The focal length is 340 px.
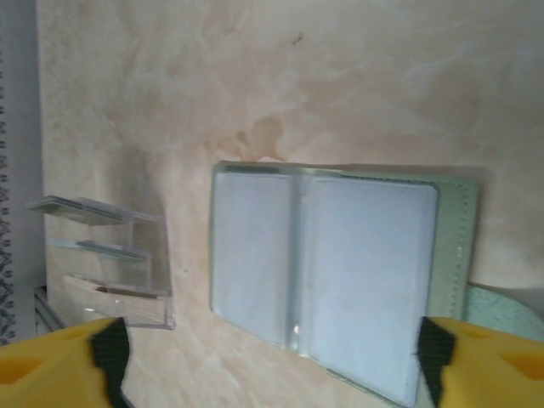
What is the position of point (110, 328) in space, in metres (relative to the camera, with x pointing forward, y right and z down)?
(0.084, -0.041, 0.031)

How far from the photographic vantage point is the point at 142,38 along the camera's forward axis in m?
0.294

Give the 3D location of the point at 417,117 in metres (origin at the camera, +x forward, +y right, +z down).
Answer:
(0.138, 0.060, -0.037)

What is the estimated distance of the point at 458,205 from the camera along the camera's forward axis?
5.00 inches

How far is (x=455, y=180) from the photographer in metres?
0.128

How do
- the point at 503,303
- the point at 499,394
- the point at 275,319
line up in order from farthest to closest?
the point at 275,319 > the point at 503,303 > the point at 499,394

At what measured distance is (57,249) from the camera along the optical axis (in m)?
0.521

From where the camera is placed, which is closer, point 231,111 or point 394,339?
point 394,339

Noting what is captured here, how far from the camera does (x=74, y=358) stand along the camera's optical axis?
7.0 centimetres

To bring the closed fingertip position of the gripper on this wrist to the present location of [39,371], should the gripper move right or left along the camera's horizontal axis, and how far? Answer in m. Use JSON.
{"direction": "left", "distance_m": 0.045}

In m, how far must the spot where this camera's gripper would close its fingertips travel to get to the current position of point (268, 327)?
0.102

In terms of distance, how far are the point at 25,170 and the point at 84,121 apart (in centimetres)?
30.5

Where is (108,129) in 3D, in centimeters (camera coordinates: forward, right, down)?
(35.6, -17.5, -8.4)

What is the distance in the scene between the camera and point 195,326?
10.32 inches

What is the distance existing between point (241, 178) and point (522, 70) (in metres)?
0.142

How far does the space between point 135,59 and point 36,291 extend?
55.6 centimetres

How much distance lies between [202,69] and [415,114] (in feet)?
0.519

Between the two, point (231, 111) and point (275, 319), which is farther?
point (231, 111)

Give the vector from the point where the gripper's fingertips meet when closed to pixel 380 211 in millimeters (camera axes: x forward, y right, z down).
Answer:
(53, 47, -34)

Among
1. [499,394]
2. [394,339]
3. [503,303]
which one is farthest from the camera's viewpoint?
[394,339]

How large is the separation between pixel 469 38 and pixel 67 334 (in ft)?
0.526

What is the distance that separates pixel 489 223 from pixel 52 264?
0.625 m

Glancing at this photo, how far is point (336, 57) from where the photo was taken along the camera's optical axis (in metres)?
0.162

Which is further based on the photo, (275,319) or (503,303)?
(275,319)

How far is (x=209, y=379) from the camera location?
0.835ft

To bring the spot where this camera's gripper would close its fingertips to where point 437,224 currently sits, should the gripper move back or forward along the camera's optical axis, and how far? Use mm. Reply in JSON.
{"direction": "forward", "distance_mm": 38}

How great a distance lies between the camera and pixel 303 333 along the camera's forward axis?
17.9 centimetres
